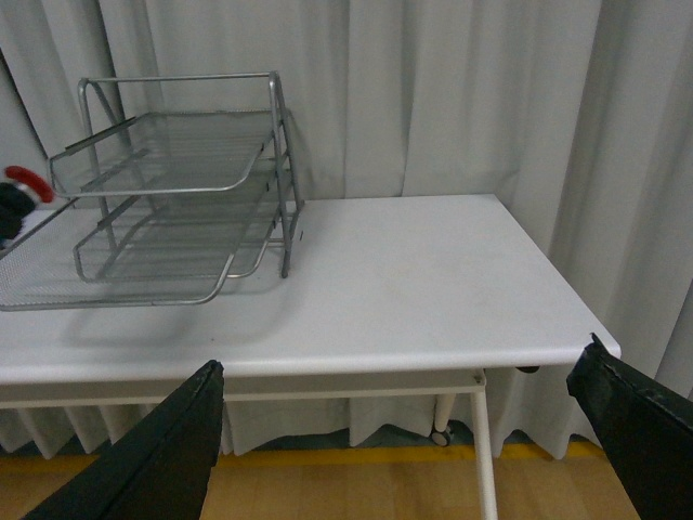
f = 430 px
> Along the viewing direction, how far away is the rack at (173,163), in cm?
66.4cm
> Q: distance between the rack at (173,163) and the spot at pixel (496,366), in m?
0.545m
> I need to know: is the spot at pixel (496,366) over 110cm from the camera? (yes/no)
no
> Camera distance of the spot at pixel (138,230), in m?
0.732m
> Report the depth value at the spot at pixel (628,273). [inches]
33.9in
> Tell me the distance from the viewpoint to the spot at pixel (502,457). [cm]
115.7cm
